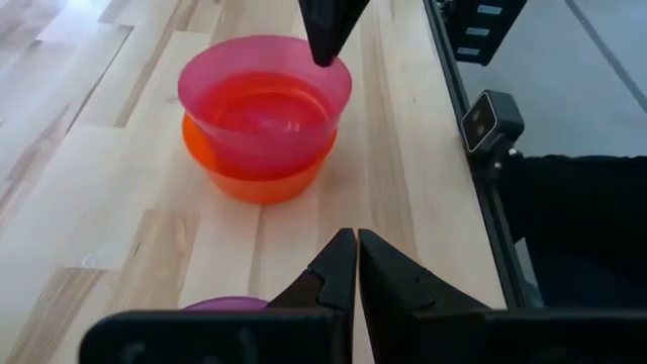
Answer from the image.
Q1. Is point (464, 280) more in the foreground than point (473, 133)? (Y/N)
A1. Y

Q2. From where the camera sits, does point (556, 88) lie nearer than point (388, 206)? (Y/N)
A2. N

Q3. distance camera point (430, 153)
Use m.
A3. 0.335

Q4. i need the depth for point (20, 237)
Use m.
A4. 0.258

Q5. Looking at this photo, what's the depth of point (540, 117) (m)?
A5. 1.595

